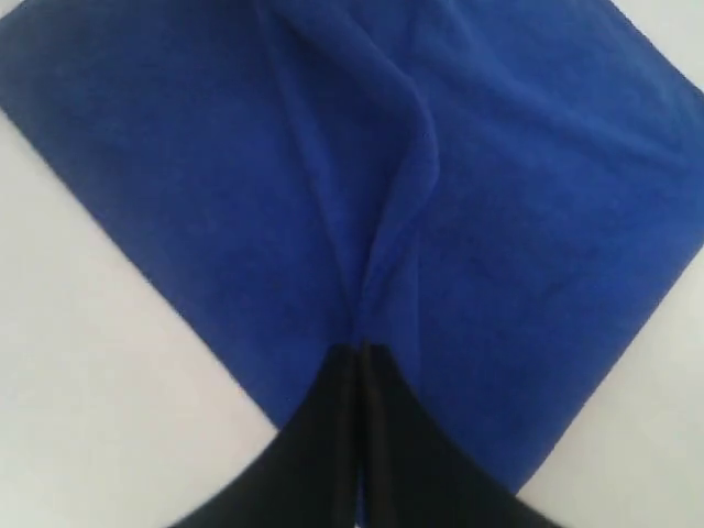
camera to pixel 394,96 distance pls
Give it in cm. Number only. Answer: 25
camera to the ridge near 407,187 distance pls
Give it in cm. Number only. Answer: 24
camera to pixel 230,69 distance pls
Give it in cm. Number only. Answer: 25
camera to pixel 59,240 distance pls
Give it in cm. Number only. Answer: 23
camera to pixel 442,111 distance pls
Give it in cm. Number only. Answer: 27
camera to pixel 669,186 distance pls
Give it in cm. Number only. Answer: 28
